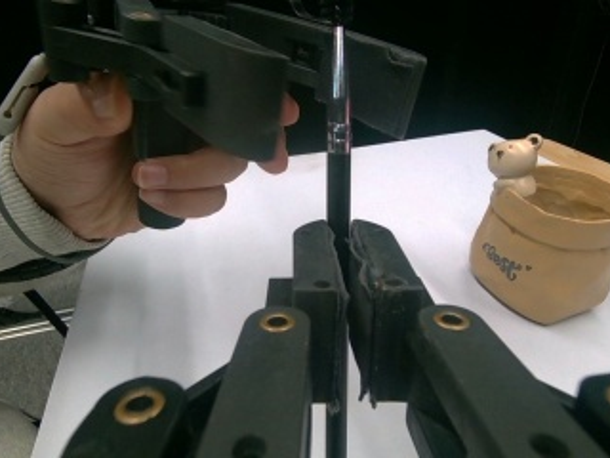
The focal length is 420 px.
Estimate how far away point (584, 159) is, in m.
0.532
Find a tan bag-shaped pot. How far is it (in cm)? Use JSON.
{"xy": [555, 258], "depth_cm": 23.4}
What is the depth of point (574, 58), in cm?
119.0
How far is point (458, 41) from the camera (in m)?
1.046
